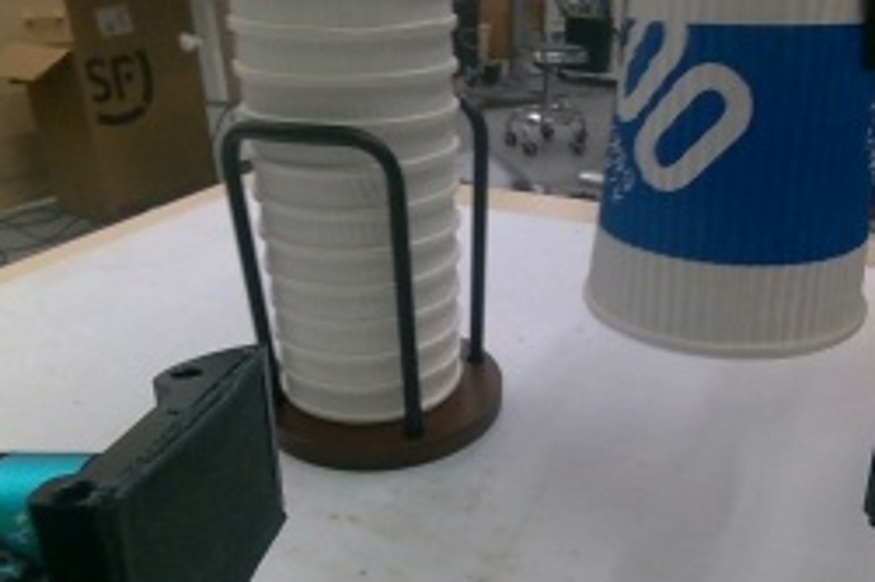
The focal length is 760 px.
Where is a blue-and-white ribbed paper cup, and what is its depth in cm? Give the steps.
Position in the image: (737, 175)
Endpoints: (612, 146), (873, 167)
Size in the image = √((873 - 612)² + (167 - 146)²) = 262 px
Physical size ≈ 6.2 cm
Distance = focal length · physical size / size in the image = 760 · 6.2 / 262 = 18.0 cm
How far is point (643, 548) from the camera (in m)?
0.262
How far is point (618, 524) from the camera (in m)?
0.272
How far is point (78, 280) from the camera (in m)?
0.455
